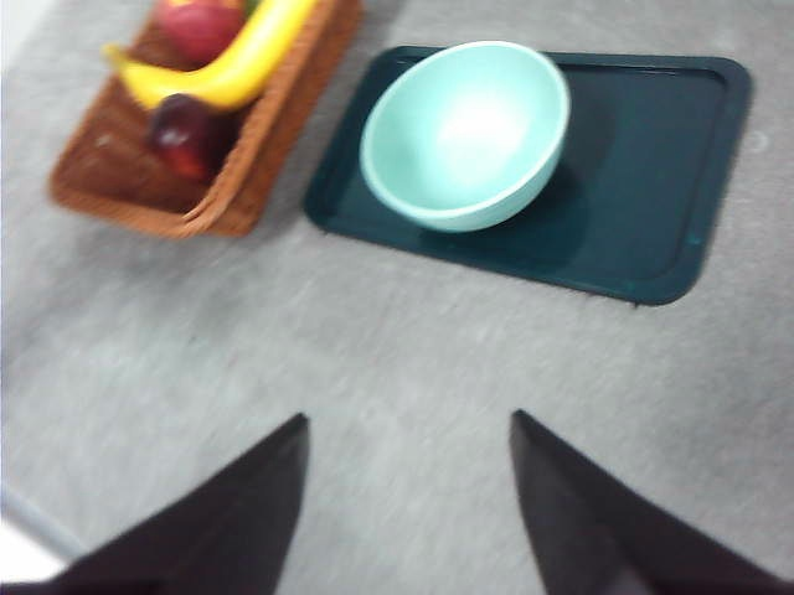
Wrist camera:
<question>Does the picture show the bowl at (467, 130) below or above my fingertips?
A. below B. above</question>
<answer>B</answer>
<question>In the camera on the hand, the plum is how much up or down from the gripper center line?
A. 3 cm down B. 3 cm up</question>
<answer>B</answer>
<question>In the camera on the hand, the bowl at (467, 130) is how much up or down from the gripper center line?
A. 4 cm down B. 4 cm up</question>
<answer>B</answer>
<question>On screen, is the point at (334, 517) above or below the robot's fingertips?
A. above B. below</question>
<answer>B</answer>
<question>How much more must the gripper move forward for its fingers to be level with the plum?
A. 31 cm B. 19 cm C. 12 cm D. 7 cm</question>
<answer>A</answer>
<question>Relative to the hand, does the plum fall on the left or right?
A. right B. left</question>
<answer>B</answer>
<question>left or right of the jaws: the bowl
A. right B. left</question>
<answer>A</answer>
